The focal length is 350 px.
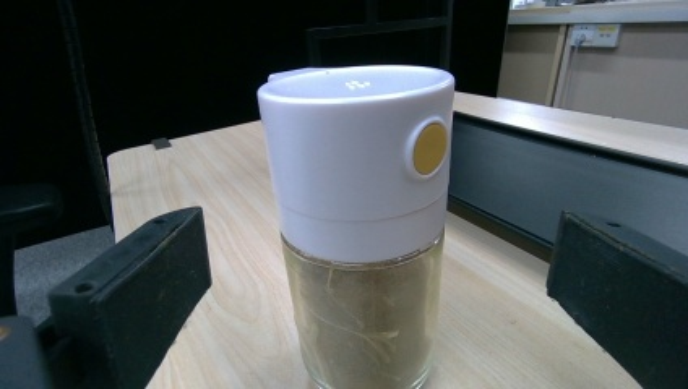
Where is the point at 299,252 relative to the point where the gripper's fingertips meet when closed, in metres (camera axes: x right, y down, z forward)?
(-0.024, 0.013, 0.009)

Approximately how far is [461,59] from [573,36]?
449 millimetres

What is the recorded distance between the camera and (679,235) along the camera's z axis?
233 millimetres

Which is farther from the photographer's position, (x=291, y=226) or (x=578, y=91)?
(x=578, y=91)

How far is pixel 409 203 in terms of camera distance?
106 mm

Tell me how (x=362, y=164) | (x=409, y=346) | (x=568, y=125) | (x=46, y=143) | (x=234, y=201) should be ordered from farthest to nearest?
(x=46, y=143)
(x=568, y=125)
(x=234, y=201)
(x=409, y=346)
(x=362, y=164)

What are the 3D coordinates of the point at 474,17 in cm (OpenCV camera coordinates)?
(52.8, -71.5, 141.2)

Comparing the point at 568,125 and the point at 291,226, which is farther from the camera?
the point at 568,125

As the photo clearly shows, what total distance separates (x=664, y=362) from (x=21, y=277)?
1.662 m

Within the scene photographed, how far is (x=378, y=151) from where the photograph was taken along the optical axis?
0.096 metres

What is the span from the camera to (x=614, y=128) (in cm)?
45.2

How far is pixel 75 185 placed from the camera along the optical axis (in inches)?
45.93

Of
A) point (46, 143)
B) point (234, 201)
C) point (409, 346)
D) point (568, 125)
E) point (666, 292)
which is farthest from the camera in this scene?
point (46, 143)

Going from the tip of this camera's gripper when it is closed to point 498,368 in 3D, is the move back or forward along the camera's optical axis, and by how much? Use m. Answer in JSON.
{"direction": "forward", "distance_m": 0.050}

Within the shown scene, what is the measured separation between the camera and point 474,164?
0.362 m

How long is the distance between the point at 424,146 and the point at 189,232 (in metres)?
0.064

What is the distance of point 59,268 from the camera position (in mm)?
1249

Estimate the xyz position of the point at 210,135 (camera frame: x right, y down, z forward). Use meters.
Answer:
(-0.204, -0.090, 0.539)

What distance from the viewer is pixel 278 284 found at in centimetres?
22.9

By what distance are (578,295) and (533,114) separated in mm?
522

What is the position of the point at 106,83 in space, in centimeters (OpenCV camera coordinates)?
(-72.7, -34.0, 107.3)

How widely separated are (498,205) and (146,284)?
0.908 ft

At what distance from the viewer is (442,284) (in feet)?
0.708

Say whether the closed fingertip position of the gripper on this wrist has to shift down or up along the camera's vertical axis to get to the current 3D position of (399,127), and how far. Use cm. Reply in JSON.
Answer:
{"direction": "up", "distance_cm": 2.4}

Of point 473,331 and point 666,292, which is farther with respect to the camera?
point 473,331

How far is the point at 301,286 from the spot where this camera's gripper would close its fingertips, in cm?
4.1
